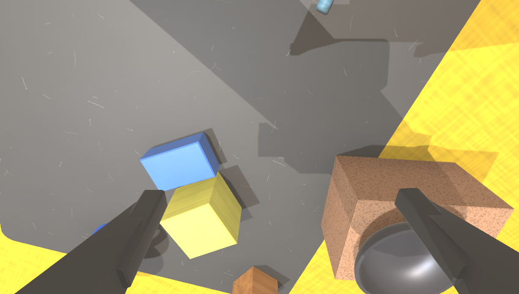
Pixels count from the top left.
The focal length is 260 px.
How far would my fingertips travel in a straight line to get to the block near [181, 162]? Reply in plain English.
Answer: Around 17.0 centimetres to the block near [181, 162].
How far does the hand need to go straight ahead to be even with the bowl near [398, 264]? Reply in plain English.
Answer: About 7.3 centimetres along the axis.
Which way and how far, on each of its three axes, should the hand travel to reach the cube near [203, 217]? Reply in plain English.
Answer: Estimate: 5.9 centimetres to the left, 10.4 centimetres down and 10.2 centimetres forward.
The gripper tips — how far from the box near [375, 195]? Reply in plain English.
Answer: About 14.0 centimetres straight-line.
